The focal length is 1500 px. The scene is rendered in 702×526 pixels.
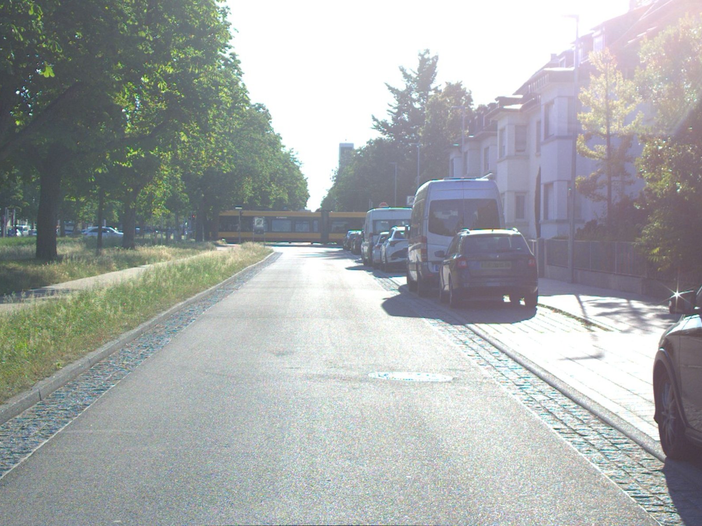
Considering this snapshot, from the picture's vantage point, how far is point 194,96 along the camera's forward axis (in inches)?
1786

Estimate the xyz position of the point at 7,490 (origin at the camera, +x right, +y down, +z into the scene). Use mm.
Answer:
(-1985, 1310, 8666)

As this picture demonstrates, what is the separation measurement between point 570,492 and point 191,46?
30342 millimetres

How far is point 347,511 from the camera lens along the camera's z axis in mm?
8042

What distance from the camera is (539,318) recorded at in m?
26.8

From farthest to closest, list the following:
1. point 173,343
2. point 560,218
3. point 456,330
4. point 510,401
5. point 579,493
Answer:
point 560,218 → point 456,330 → point 173,343 → point 510,401 → point 579,493

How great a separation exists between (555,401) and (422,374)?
7.33 feet

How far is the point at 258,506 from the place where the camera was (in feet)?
26.9

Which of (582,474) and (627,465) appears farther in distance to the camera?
(627,465)

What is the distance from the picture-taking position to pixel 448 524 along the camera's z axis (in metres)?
7.90

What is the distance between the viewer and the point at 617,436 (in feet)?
38.1

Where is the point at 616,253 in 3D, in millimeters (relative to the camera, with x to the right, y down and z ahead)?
(6425, -229, 36584)

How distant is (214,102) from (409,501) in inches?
1556

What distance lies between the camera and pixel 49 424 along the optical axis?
11681 mm

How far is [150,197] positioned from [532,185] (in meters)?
17.5

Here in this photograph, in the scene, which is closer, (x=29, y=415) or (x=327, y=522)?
(x=327, y=522)

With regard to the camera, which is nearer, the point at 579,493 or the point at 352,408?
the point at 579,493

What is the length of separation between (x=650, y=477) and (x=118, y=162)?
3883 cm

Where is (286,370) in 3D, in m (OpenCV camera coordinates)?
(-0.69, 1.13, 16.00)

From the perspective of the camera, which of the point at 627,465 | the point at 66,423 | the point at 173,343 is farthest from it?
the point at 173,343

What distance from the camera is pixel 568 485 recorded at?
9225 millimetres

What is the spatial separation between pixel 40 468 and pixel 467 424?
12.7 ft

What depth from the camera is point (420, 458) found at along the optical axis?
397 inches
